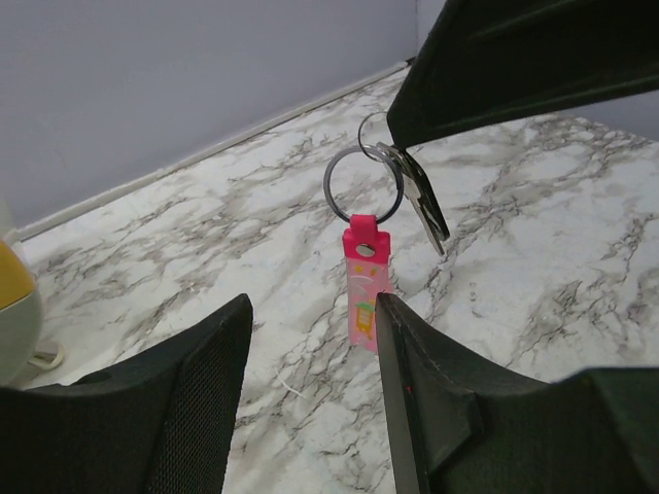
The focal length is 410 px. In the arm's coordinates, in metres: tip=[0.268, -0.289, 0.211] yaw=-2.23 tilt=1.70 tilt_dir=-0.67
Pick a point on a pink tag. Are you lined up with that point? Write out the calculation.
Pink tag: pixel (367, 246)
Going straight down, the gripper lands at: (350, 483)
Gap right in the picture ≈ 0.021 m
Gap up in the picture ≈ 0.019 m
Picture right, in the arm's axes = (cos(yaw), sin(yaw)) = (cos(-2.23), sin(-2.23)) = (-0.612, -0.790)
Picture up, in the arm's axes = (-sin(yaw), cos(yaw)) = (0.790, -0.612)
Move = gap right × picture right + gap up × picture up = 0.021 × (-0.612, -0.790) + 0.019 × (0.790, -0.612) = (0.002, -0.028) m
Target = tip + move = (0.268, -0.289) + (0.002, -0.028) = (0.270, -0.317) m
Length of the move = √(0.002² + (-0.028)²) = 0.028 m
Lined up (within 0.02 m)? 0.028 ≥ 0.02, so no
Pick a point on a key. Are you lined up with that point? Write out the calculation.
Key: pixel (419, 192)
Going straight down, the gripper lands at: (350, 483)
Gap right in the picture ≈ 0.040 m
Gap up in the picture ≈ 0.018 m
Picture right, in the arm's axes = (cos(yaw), sin(yaw)) = (cos(-2.23), sin(-2.23)) = (-0.612, -0.790)
Picture up, in the arm's axes = (-sin(yaw), cos(yaw)) = (0.790, -0.612)
Move = gap right × picture right + gap up × picture up = 0.040 × (-0.612, -0.790) + 0.018 × (0.790, -0.612) = (-0.010, -0.043) m
Target = tip + move = (0.268, -0.289) + (-0.010, -0.043) = (0.258, -0.332) m
Length of the move = √((-0.010)² + (-0.043)²) = 0.044 m
Lined up (within 0.02 m)? 0.044 ≥ 0.02, so no
